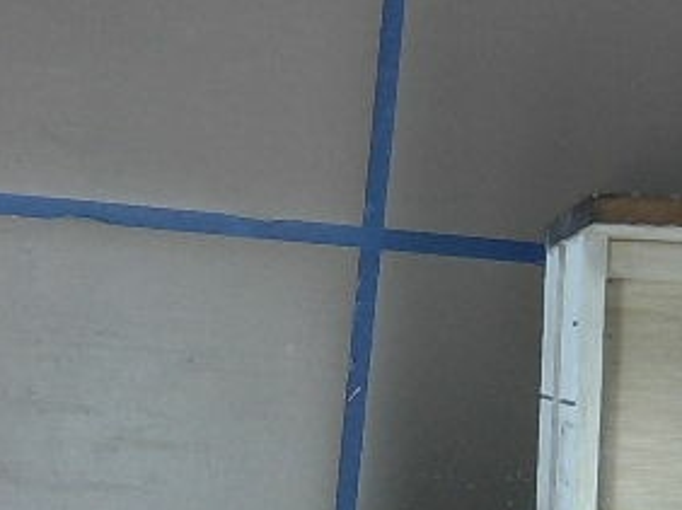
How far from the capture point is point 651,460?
406 millimetres

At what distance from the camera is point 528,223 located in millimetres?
523

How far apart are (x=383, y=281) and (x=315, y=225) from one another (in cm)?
4.0

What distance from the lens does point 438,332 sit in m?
0.52

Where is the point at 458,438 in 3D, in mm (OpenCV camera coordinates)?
(55, 86, 525)

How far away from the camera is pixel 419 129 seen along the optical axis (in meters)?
0.52

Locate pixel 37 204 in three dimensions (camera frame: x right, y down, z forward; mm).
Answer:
(-137, -22, 523)

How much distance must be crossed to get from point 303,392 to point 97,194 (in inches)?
5.12

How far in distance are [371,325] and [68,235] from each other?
0.14m

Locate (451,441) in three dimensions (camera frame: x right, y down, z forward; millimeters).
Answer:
(52, 87, 525)

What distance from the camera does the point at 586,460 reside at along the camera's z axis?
37.4cm

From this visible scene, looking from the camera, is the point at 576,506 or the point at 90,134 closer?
the point at 576,506

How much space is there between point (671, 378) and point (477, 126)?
164 mm

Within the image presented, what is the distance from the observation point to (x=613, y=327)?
411 mm

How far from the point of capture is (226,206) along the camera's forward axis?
0.52 m

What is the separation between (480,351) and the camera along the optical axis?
1.720 feet

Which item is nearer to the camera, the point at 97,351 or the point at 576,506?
the point at 576,506

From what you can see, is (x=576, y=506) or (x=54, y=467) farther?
(x=54, y=467)

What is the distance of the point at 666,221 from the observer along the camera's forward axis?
345 millimetres

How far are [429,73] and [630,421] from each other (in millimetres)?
194

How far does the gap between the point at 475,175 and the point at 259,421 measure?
5.96 inches
